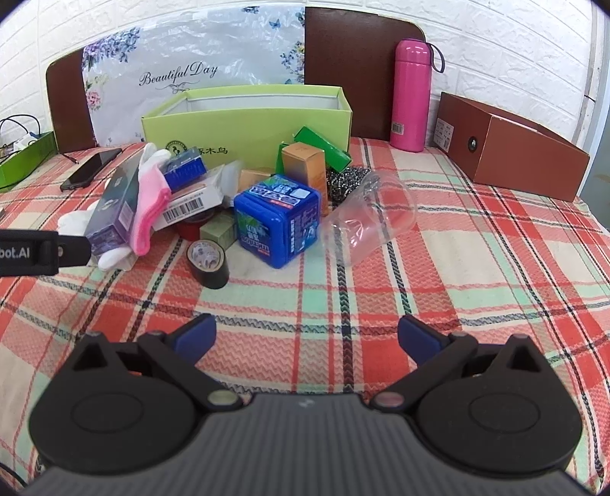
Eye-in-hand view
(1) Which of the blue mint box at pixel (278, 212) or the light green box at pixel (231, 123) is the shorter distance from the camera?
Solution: The blue mint box
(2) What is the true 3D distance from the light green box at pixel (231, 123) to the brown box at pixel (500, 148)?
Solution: 37.3 cm
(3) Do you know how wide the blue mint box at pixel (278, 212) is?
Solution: 8.0 cm
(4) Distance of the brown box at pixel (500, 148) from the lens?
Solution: 32.2 cm
